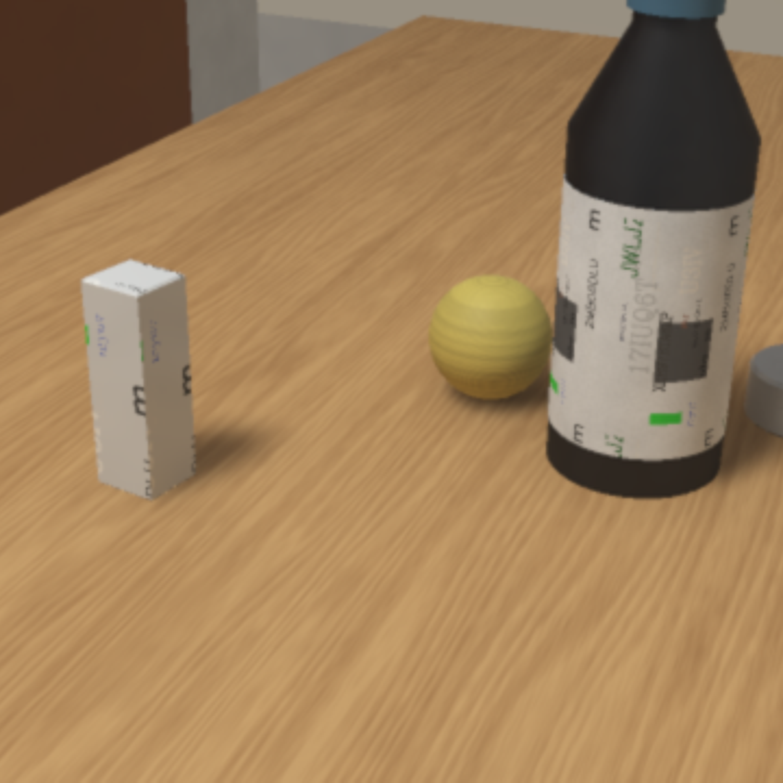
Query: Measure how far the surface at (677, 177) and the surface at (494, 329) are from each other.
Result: Around 10.8 centimetres
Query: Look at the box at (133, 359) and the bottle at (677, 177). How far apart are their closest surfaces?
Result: Around 11.9 centimetres
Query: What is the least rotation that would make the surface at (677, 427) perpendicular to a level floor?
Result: Around 0°
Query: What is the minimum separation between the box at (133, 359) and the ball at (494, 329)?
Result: Around 9.7 centimetres
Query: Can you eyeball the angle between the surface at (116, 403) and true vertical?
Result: Around 0°
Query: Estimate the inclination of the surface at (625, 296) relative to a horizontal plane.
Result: Around 90°
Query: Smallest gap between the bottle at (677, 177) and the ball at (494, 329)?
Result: Around 1.5 centimetres
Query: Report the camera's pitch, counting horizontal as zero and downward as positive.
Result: Around 26°
